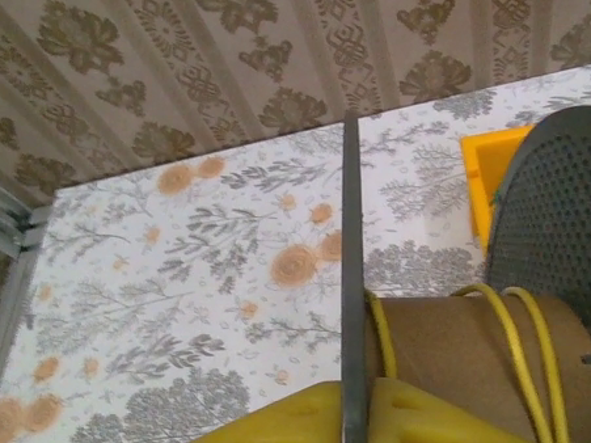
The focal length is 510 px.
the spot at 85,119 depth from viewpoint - 51.6 centimetres.
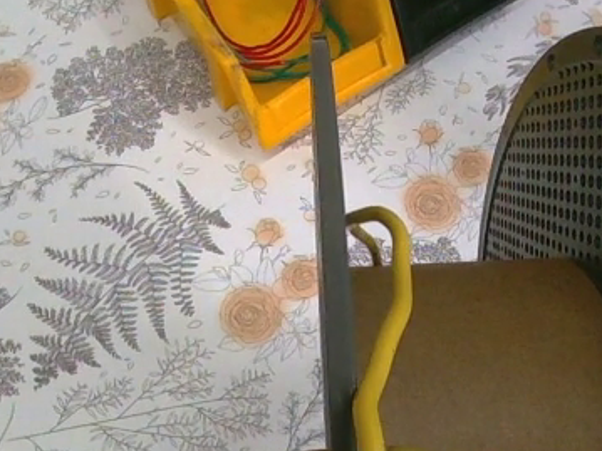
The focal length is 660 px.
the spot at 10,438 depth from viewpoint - 39.8 centimetres.
